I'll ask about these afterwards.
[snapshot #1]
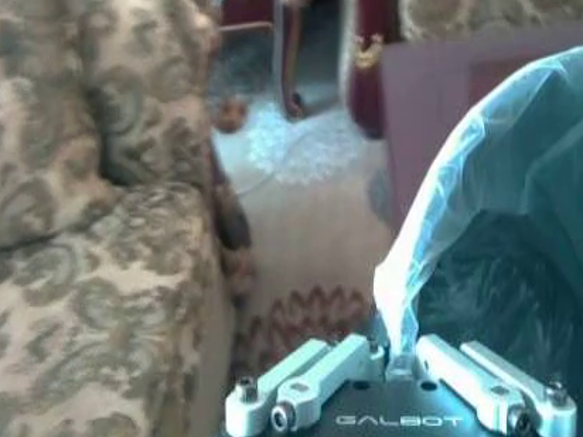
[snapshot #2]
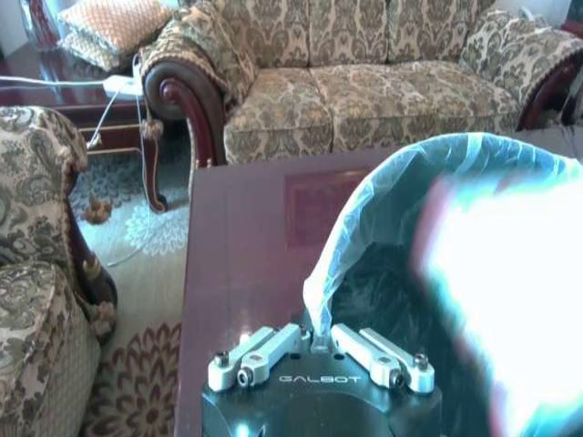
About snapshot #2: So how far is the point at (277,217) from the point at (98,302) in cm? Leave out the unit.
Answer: 69.9
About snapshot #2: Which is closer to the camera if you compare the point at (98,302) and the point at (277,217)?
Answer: point at (277,217)
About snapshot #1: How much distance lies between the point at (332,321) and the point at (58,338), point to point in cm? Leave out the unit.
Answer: 63.1
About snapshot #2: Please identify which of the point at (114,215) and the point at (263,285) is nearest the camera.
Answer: point at (263,285)
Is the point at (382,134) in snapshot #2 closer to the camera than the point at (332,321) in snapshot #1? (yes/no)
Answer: No.
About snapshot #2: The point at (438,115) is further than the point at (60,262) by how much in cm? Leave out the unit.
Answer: 63.0
